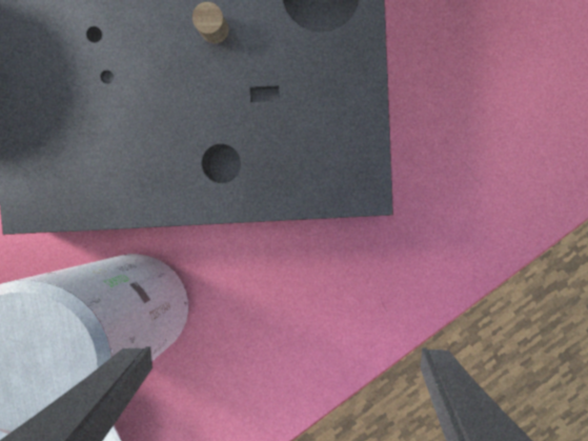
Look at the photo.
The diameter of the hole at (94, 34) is 1 cm.
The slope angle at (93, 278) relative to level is 90 degrees.
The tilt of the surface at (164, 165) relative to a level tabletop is 0 degrees.
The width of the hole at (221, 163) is 2 cm.
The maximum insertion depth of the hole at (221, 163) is 2 cm.
